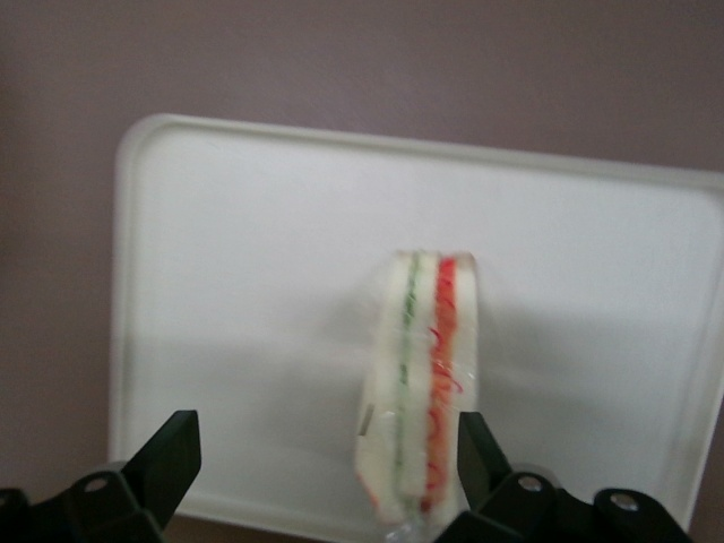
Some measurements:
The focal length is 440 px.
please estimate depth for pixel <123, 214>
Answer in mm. 290
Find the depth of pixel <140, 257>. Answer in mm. 292
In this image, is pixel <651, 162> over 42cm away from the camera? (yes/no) No
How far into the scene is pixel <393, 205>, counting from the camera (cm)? 27.2
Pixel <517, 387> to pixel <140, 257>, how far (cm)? 26.1
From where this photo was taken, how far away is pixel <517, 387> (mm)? 280
